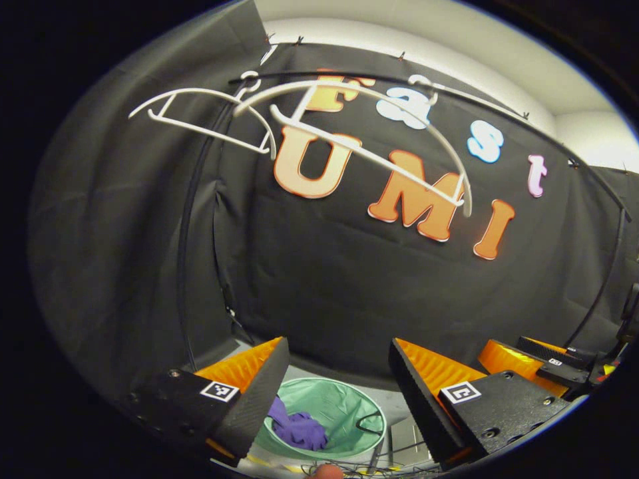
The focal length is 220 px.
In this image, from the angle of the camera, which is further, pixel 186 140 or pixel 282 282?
pixel 282 282

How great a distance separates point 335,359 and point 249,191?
39.29 inches

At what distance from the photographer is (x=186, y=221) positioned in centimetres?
46.0

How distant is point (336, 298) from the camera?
83.3cm

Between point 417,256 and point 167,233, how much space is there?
930 millimetres

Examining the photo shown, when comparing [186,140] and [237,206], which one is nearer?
[186,140]

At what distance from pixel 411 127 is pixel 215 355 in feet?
4.766

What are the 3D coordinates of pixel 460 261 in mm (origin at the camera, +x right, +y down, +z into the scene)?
(542, 97, 686)

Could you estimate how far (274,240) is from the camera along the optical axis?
2.914 feet

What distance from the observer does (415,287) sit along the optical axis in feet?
2.434

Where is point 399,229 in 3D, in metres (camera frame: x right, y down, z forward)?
(0.282, -0.040, 0.712)

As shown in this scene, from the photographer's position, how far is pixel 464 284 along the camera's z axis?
0.696 meters

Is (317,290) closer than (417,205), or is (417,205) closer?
(417,205)

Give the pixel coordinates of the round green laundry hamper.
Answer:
(343, 406)

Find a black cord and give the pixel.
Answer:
(182, 253)

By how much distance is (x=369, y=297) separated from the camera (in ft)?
2.600

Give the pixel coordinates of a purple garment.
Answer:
(297, 426)

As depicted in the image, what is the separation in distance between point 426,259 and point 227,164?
3.125 feet

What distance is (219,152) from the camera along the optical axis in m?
0.811

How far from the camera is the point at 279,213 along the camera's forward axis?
0.861 meters
